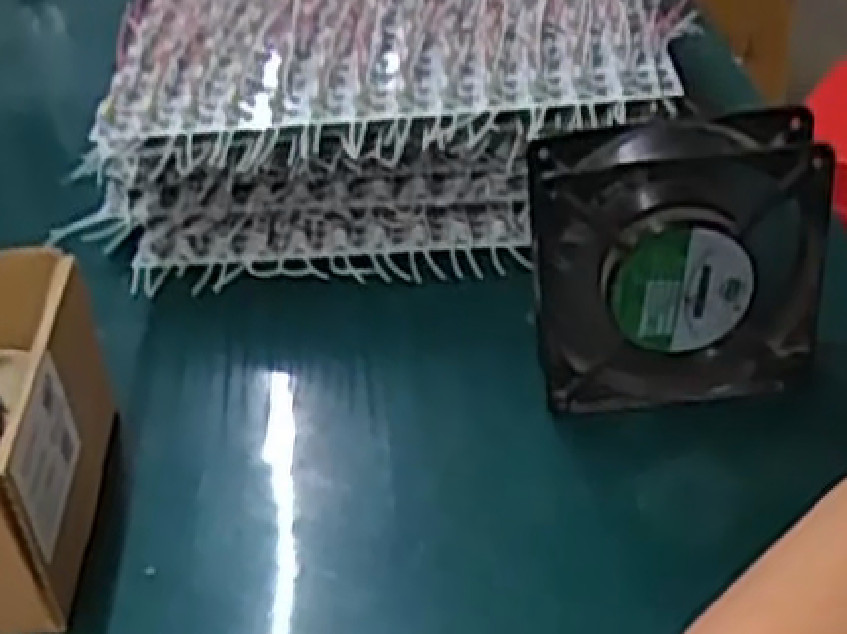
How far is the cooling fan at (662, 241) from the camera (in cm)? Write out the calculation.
Edge pixels: (531, 247), (828, 247)
Real span ≈ 12.9 cm
Span in the image = 828 − 531 = 297 px
Focal length ≈ 1290 px
Depth = focal length × real span / span in the image = 1290 × 12.9 / 297 = 56.0 cm
